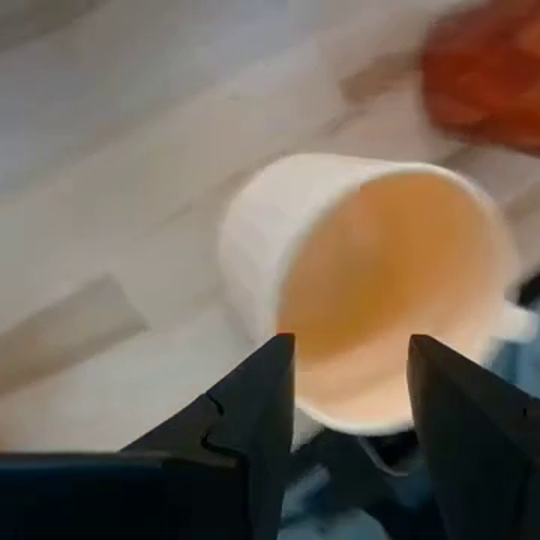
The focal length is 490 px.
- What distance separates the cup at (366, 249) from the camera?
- In camera coordinates, the cup at (366, 249) has a depth of 23 cm.
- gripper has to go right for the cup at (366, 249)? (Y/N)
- Y
